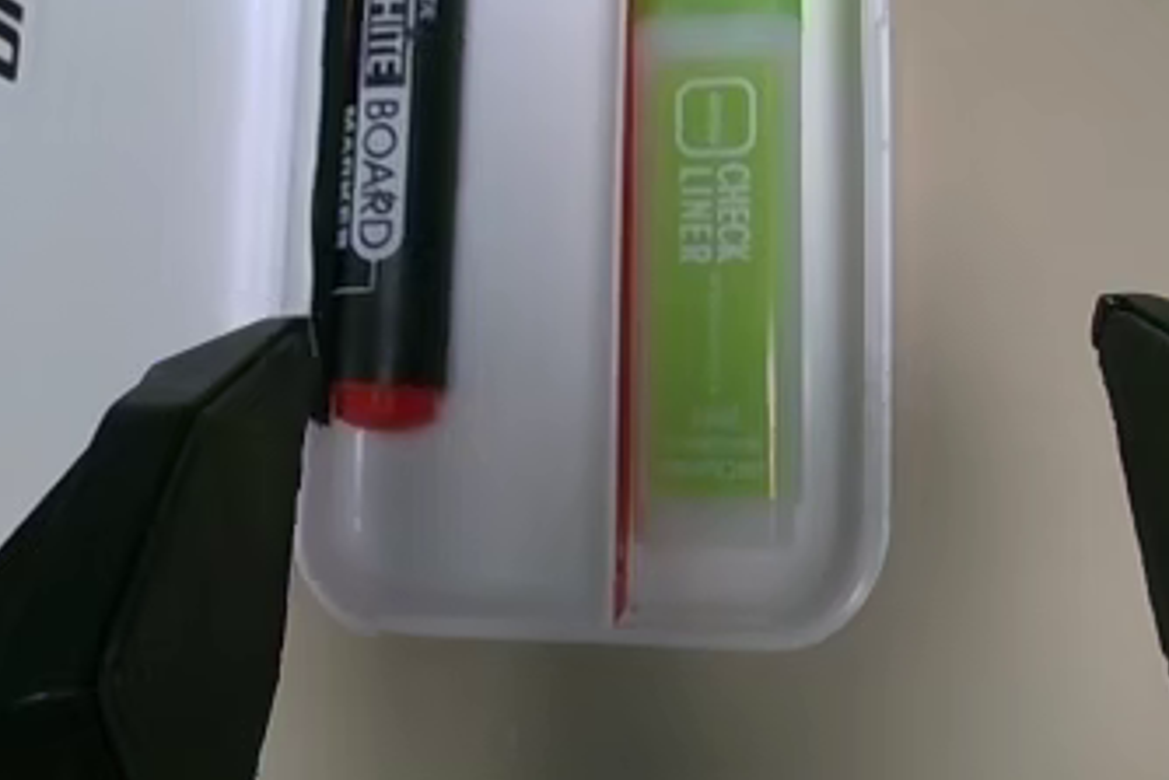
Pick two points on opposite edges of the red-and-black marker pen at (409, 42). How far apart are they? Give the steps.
Physical size ≈ 1.7 cm
Opposite edges: (352, 39), (464, 45)
Apparent size = √((464 - 352)² + (45 - 39)²) = 112 px
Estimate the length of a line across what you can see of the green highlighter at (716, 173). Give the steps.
Physical size ≈ 2.4 cm
Opposite edges: (635, 173), (799, 173)
Apparent size = 799 - 635 = 164 px
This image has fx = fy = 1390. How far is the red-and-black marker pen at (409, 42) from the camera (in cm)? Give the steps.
Depth = focal length · physical size / apparent size = 1390 · 1.7 / 112 = 21.1 cm
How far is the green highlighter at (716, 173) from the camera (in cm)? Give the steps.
Depth = focal length · physical size / apparent size = 1390 · 2.4 / 164 = 20.3 cm
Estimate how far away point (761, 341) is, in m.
0.198
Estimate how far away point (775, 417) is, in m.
0.197
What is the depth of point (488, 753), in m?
0.205
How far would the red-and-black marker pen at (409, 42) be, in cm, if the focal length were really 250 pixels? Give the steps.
Depth = focal length · physical size / apparent size = 250 · 1.7 / 112 = 3.8 cm
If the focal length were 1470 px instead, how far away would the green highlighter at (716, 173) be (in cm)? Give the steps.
Depth = focal length · physical size / apparent size = 1470 · 2.4 / 164 = 21.5 cm
